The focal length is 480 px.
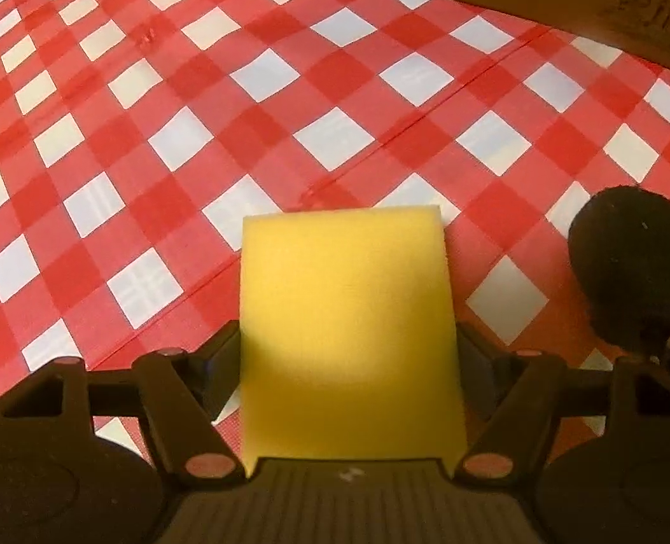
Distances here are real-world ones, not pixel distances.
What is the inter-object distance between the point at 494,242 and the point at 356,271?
72mm

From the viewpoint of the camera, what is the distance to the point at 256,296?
0.15 meters

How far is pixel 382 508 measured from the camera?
0.06 meters

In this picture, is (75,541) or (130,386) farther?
(130,386)

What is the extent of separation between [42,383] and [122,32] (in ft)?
0.82

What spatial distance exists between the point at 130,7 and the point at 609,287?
1.038 feet

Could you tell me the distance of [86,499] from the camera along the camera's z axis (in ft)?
0.17

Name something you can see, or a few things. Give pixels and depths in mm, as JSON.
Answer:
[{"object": "yellow sponge", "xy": [348, 319], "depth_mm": 143}, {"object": "red checked cloth", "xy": [173, 78], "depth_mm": 230}]

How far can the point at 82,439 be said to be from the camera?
0.07 metres

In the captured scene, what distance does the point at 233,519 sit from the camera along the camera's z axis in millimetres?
54

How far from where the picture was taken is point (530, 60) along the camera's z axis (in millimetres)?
222

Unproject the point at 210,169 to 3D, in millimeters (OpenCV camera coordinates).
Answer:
(-57, -46, 208)

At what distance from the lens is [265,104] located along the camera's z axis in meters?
0.22

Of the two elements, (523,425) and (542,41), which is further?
(542,41)

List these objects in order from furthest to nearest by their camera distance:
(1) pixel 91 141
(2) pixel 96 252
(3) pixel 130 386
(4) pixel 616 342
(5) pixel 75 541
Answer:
(1) pixel 91 141
(2) pixel 96 252
(4) pixel 616 342
(3) pixel 130 386
(5) pixel 75 541

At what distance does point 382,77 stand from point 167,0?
0.16 m

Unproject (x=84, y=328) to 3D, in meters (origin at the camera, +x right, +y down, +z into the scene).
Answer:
(-0.108, 0.027, 0.184)

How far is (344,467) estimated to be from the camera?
0.215 ft
